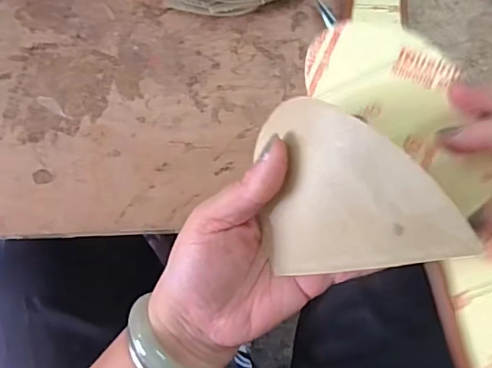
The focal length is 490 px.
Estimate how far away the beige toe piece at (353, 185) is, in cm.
23.9
